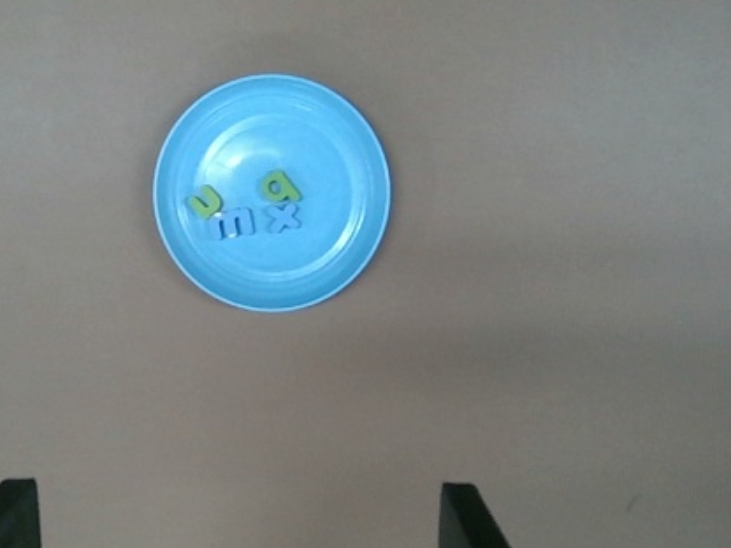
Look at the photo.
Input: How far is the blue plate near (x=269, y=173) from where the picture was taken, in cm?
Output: About 59.0 centimeters
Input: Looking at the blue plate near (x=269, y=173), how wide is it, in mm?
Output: About 199 millimeters
